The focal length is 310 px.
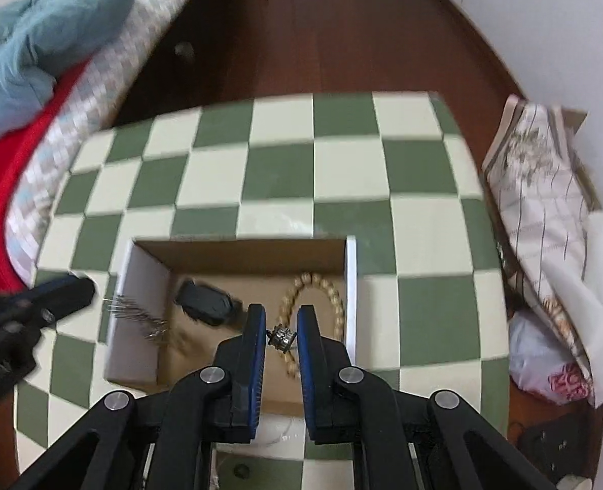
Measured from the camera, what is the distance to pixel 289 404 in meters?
0.236

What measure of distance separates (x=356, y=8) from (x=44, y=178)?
1.597m

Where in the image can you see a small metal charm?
(282,336)

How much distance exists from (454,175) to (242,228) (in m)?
0.231

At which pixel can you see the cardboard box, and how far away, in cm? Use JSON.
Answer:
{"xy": [242, 252], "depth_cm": 24.2}

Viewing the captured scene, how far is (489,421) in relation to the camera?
0.205 m

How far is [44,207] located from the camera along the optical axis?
38.2cm

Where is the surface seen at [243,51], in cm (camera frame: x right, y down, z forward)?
(-24.8, -86.0, 118.6)

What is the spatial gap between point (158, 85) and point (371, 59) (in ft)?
3.047

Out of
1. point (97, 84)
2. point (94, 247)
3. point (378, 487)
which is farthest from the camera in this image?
point (97, 84)

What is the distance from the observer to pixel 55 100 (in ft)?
1.428

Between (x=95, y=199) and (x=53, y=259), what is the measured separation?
0.343 ft

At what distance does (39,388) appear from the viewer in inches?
9.98

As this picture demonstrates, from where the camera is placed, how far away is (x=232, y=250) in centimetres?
23.8

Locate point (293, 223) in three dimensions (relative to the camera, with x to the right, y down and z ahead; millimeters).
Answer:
(-8, -20, 302)

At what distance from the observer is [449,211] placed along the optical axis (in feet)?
0.941

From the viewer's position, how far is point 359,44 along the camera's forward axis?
3.663 ft

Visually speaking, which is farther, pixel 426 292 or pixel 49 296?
pixel 426 292

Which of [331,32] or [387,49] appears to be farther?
[331,32]
